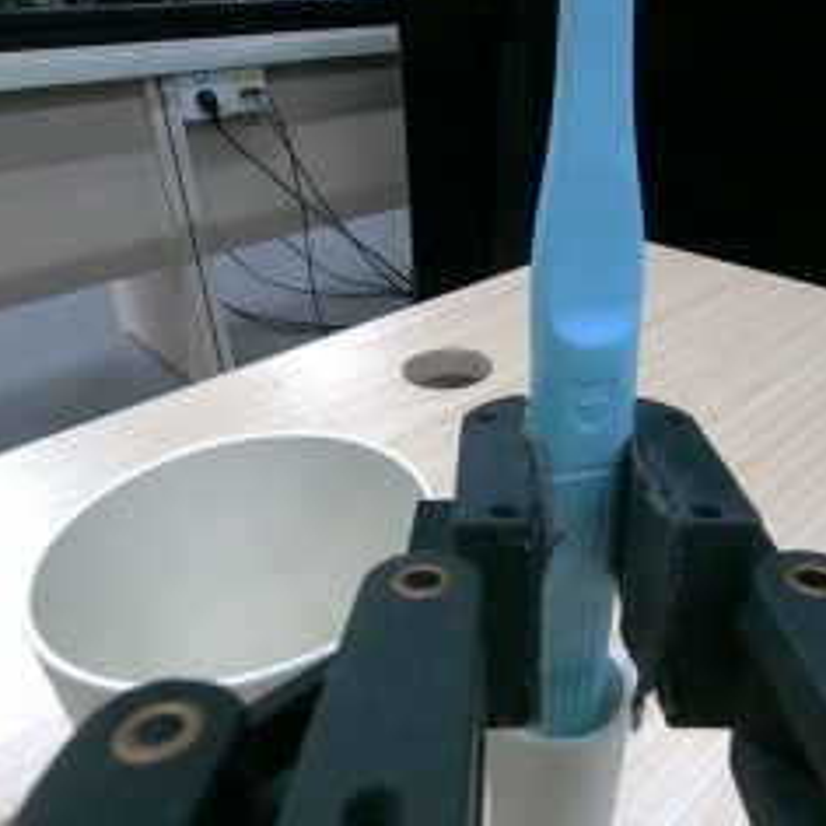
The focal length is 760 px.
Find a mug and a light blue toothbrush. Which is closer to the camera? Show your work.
Mug: at (204, 565), depth ≈ 17.8 cm
Light blue toothbrush: at (582, 285), depth ≈ 7.1 cm
Compare the depths: 7.1 < 17.8
Closer to the camera: light blue toothbrush
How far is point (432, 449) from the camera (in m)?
0.346
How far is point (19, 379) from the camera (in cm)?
183.6
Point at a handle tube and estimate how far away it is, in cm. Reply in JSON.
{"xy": [558, 764], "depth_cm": 9.0}
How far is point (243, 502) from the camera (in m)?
0.178
